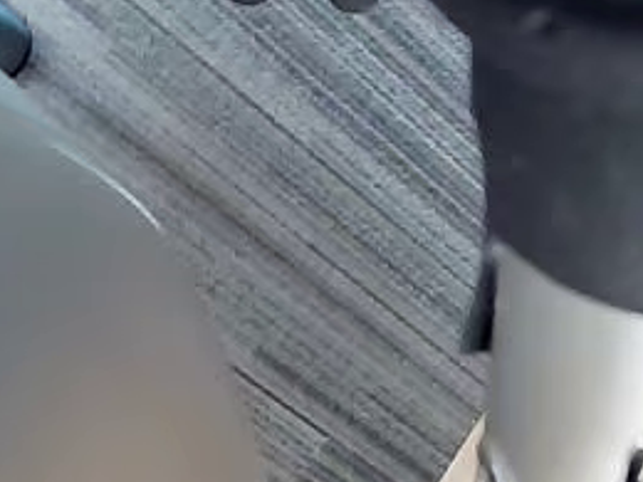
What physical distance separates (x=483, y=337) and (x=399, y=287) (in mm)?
570

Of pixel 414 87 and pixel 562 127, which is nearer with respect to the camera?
pixel 562 127

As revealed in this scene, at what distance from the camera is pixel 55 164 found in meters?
0.125

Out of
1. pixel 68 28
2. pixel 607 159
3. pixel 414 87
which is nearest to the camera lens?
pixel 607 159

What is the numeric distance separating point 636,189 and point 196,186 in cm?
55.8

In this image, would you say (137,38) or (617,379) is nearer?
(617,379)

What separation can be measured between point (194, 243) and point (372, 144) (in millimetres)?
171

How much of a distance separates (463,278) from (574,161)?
2.114 feet

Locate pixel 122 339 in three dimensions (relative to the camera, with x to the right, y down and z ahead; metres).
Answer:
(-0.027, 0.013, 0.107)

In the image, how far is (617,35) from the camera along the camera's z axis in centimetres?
4.3

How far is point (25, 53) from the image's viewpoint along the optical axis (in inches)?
21.03

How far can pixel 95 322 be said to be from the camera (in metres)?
0.105

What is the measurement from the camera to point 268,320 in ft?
2.064

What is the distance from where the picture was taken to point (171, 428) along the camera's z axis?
0.105 meters

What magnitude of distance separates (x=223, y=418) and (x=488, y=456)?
0.050 meters

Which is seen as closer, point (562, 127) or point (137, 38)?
point (562, 127)

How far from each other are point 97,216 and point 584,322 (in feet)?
0.278

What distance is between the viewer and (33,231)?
10.9cm

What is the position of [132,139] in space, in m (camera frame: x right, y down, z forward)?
(-0.145, -0.079, 0.571)

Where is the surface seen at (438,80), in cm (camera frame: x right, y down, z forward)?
(10.5, -14.3, 64.7)

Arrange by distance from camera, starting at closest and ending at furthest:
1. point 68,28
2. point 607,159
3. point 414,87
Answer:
1. point 607,159
2. point 68,28
3. point 414,87

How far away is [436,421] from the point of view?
0.694 m

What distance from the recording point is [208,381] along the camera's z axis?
0.119 meters
